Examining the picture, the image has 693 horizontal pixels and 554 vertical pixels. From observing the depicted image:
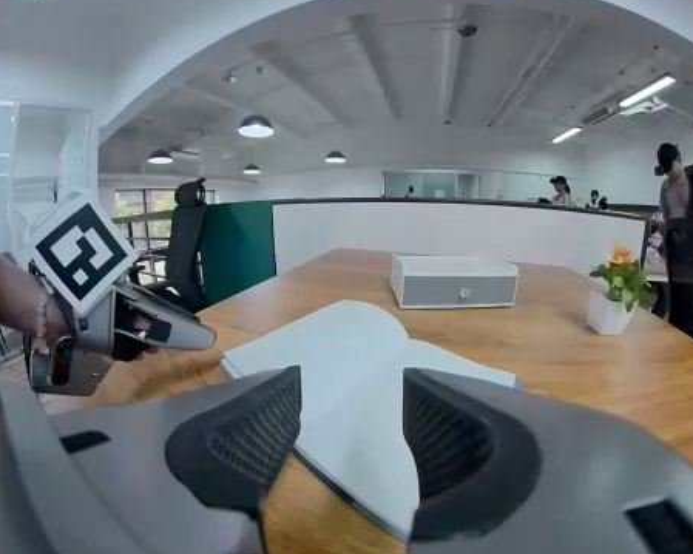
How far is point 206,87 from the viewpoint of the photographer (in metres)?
2.936

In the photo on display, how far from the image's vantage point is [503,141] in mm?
4241

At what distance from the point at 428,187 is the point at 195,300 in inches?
212.64

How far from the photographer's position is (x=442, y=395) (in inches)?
3.16

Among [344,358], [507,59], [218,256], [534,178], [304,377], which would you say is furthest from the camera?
[534,178]

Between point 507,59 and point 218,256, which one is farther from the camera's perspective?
point 507,59

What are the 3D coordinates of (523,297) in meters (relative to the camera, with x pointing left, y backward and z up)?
(-0.421, -0.478, -0.055)

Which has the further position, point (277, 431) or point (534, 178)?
point (534, 178)

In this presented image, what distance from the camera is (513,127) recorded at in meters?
4.047

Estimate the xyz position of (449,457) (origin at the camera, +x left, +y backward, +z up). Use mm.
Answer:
(-37, -72, -68)

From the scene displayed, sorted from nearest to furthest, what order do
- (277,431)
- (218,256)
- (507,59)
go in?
(277,431), (218,256), (507,59)

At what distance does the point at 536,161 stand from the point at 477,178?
1520 millimetres

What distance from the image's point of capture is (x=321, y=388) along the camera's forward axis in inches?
8.63

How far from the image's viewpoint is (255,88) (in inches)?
133.90

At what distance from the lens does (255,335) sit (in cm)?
34.2

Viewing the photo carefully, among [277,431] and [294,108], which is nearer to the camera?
[277,431]

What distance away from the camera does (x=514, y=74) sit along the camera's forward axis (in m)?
2.609

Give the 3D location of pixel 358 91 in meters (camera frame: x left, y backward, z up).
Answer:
(-0.247, -3.885, 3.741)

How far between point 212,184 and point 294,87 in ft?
11.564

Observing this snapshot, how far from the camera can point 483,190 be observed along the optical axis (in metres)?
4.781

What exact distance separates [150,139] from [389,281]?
6.312m

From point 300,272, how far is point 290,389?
0.595 meters

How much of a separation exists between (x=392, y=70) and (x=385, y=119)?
170.3 centimetres
